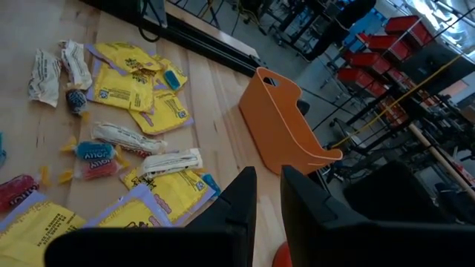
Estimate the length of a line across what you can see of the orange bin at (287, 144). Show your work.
Physical size ≈ 19.5 cm
Edges: (251, 79), (311, 171)
Size in pixels = √((311 - 251)² + (171 - 79)²) = 110 px
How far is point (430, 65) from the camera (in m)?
2.551
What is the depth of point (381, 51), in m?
3.534
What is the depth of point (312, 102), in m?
3.580
